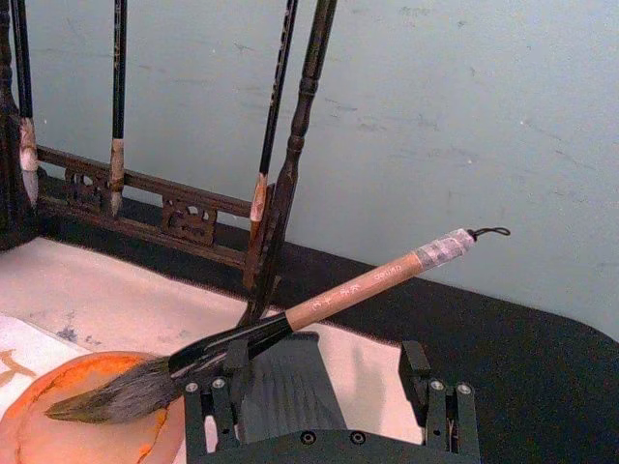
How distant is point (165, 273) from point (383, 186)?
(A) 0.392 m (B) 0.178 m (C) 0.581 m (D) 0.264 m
D
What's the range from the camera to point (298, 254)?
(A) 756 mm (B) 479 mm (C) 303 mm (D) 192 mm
B
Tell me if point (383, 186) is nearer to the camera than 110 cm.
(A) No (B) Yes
B
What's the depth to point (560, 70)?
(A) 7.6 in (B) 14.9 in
B
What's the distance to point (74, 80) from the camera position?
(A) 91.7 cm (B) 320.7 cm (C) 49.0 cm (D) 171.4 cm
C
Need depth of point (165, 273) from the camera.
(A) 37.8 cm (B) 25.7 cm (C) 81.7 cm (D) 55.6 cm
A
